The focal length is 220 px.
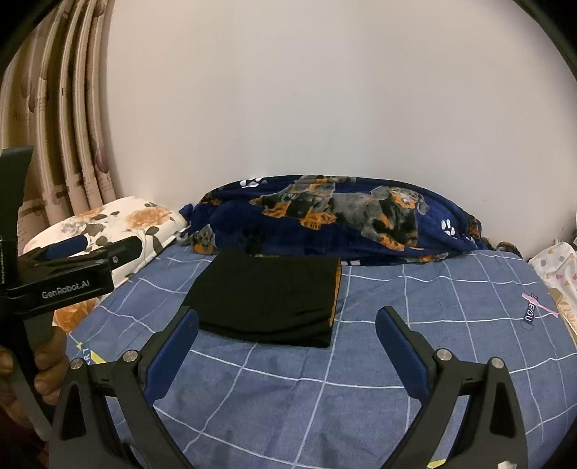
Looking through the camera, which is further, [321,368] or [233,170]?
[233,170]

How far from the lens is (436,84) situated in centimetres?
37.9

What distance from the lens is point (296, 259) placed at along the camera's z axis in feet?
1.490

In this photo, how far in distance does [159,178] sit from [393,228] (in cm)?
83.5

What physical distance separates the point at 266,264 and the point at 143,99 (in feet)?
2.705

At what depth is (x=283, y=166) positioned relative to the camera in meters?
0.621

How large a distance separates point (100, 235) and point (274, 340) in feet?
2.099

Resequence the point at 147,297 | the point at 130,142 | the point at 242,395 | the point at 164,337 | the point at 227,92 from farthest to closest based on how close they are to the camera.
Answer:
the point at 130,142 → the point at 227,92 → the point at 147,297 → the point at 242,395 → the point at 164,337

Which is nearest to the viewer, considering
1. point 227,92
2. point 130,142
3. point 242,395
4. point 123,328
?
point 242,395

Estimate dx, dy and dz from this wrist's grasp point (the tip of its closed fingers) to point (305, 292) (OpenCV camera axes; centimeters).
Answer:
(2.9, 4.6, 24.9)

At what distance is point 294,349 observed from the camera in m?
0.316

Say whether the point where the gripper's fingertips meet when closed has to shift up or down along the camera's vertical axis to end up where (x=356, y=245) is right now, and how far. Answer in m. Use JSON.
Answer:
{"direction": "up", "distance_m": 0.036}

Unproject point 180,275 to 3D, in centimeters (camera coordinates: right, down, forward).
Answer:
(-27.1, 7.8, 50.9)

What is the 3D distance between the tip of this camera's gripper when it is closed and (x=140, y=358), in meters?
0.088

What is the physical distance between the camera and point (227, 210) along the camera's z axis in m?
0.587

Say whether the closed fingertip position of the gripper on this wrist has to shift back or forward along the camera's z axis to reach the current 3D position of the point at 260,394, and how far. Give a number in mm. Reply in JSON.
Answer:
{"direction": "forward", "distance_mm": 122}

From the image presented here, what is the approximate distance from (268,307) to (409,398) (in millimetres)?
268

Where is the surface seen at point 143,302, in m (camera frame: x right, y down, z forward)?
(-0.334, 0.133, 0.422)

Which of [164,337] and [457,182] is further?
[457,182]

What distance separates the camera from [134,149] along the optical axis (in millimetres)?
720

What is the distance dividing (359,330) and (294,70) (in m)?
0.646

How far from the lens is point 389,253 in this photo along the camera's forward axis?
0.449 metres

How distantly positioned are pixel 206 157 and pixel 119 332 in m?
0.583

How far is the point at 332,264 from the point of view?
413 millimetres

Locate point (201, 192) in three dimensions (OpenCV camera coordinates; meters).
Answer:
(-0.306, -0.186, 0.734)

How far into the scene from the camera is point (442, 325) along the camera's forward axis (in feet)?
0.981

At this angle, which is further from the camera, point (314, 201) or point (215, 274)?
point (314, 201)
